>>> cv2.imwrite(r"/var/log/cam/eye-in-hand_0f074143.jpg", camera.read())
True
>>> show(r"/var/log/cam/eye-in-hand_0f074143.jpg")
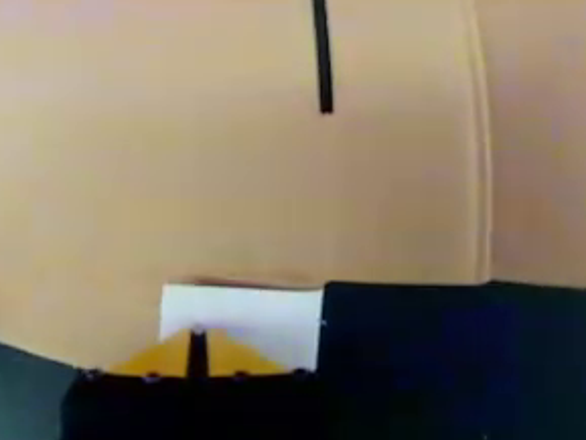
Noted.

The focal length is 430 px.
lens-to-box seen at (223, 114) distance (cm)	12
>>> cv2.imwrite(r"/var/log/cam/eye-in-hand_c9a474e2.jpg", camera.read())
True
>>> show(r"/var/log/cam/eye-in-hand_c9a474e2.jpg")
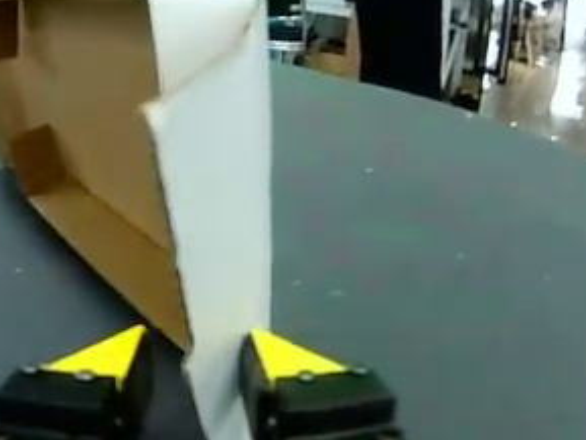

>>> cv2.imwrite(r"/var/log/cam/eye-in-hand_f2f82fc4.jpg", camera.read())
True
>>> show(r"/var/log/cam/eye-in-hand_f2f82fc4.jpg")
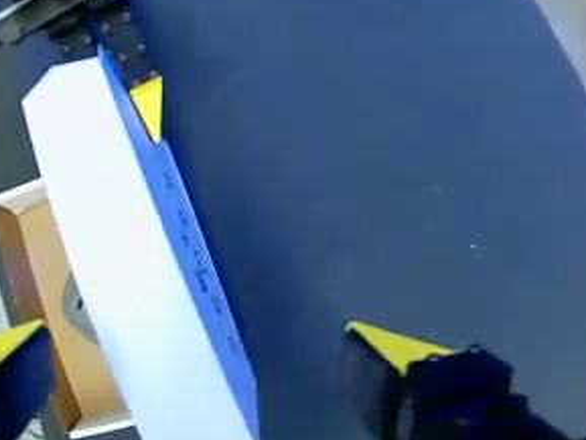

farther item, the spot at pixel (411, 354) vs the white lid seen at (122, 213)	white lid seen at (122, 213)
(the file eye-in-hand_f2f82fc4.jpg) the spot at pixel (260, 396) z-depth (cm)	33
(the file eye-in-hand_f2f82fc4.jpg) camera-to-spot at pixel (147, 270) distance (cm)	16
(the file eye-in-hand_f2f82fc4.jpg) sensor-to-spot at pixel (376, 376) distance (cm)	10
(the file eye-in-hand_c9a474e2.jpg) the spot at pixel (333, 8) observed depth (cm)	247
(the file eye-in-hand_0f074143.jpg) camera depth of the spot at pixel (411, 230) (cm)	11
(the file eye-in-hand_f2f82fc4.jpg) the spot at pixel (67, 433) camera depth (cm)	26
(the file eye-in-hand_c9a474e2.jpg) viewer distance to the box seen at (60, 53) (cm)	20
